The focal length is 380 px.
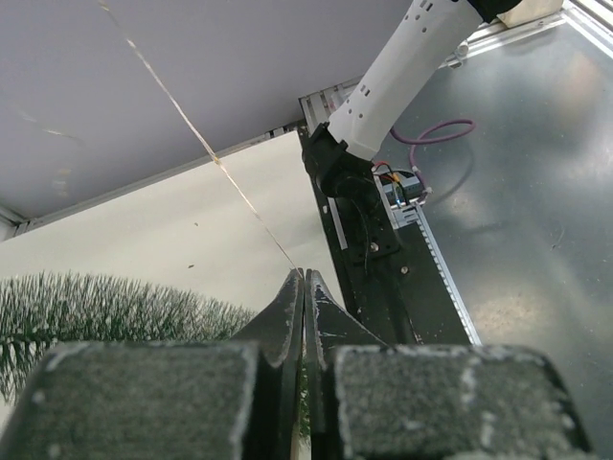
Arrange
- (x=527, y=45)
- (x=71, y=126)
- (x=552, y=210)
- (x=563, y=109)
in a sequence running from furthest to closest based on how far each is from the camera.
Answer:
(x=71, y=126) > (x=527, y=45) > (x=563, y=109) > (x=552, y=210)

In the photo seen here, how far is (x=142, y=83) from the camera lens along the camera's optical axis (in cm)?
68.9

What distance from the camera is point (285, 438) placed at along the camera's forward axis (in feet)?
0.214

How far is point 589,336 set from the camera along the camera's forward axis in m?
0.408

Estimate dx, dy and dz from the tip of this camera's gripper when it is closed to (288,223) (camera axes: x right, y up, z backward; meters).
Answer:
(-0.033, 0.032, -0.467)

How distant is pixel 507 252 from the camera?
1.598ft

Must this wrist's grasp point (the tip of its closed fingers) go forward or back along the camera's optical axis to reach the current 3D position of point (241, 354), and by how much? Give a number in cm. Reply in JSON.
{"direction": "back", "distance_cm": 11.3}

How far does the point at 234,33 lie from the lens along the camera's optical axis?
647mm

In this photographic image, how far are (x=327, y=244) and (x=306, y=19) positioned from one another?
1.315ft

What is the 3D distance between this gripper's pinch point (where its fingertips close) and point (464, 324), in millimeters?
370

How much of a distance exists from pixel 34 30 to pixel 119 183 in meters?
0.341

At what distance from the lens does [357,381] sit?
0.032 meters

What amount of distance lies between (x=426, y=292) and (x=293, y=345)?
44.0cm

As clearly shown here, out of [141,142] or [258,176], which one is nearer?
[258,176]

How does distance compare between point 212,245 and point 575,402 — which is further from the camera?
point 212,245

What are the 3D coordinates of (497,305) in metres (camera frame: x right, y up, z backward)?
(0.230, -0.089, -0.455)

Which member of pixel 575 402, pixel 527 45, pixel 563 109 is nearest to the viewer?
pixel 575 402

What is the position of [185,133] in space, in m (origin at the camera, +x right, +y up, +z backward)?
(-0.264, 0.210, -0.791)

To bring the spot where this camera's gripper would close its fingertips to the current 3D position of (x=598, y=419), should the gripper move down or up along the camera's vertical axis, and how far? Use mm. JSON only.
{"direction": "down", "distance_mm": 168}

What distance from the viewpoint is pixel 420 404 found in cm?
3.1

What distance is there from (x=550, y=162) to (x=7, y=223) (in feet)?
3.625

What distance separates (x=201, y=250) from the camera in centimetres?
63.9

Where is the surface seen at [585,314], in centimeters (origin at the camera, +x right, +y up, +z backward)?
(31.4, -9.3, -42.1)

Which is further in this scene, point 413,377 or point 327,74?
point 327,74

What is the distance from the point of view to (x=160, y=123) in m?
0.760

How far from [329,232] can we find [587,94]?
0.461m

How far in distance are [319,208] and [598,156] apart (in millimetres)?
407
